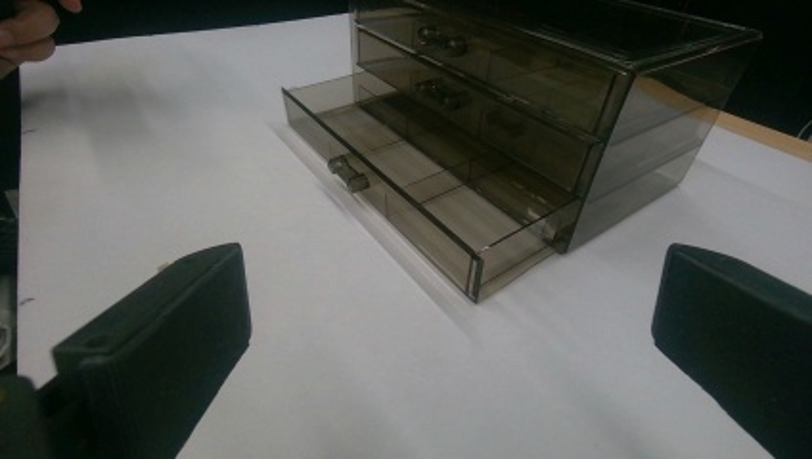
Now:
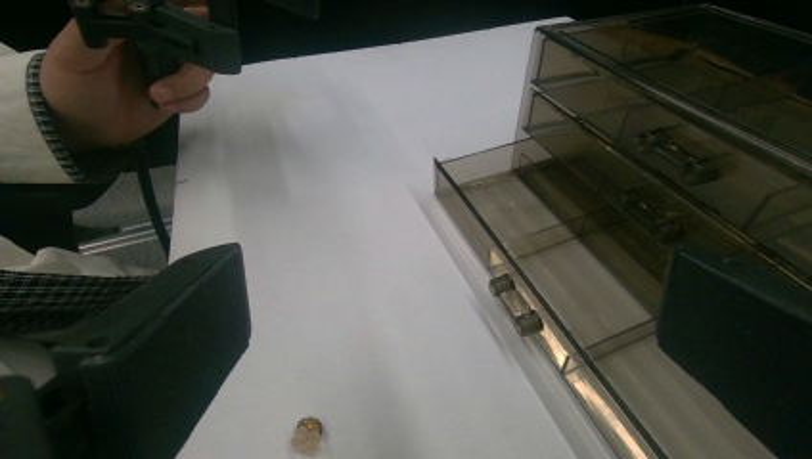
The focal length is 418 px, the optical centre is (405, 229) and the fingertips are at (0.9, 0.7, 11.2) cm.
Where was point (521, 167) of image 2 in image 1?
[363, 100]
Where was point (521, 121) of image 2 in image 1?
[354, 57]
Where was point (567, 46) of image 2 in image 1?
out of view
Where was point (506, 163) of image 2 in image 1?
[349, 96]
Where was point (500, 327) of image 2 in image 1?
[340, 197]
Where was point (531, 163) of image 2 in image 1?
[373, 96]
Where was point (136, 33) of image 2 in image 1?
out of view
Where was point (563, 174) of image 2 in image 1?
[399, 99]
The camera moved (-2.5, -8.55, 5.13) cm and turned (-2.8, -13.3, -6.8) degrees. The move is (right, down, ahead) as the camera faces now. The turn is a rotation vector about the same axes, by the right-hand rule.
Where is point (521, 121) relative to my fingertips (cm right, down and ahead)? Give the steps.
In image 1: (354, 57)
Lens distortion: small
Corrected for the turn = (354, 57) rotated by (2.8, 13.3, 6.8) degrees = (474, 33)
Disparity in y = 33 − 121 = -88 px
Pixels from centre = 33 − 229 = -196 px
Depth = (focal length × move down − pixels from centre × move ahead) ÷ disparity = (418 × (-8.55) − (-196) × 5.13) ÷ (-88) = (-3573.9 − (-1005.48)) ÷ (-88) = -2568.42 ÷ (-88) = 29.2 cm
Right of the camera = (x − centre x) × depth ÷ focal length = (521 − 405) × 29.2 ÷ 418 = 8.1 cm
Down from the camera = (y − centre y) × depth ÷ focal length = (121 − 229) × 29.2 ÷ 418 = -7.5 cm
From the fingertips = (right, down, depth) − fingertips = (8.1, -7.5, 29.2) − (0.9, 0.7, 11.2) = (7.2, -8.2, 18.0) cm
If I closed now, would that point be between the fingertips? no
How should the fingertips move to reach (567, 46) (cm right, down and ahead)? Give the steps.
In image 1: out of view, so can't triangulate
Estimated depth ≈ 22.6 cm
Right of the camera ≈ 8.9 cm
Down from the camera ≈ -10.0 cm
From the fingertips = (right, down, depth) − fingertips = (8.9, -10.0, 22.6) − (0.9, 0.7, 11.2) = (8.0, -10.7, 11.4) cm
If I closed now, would that point be between the fingertips? no
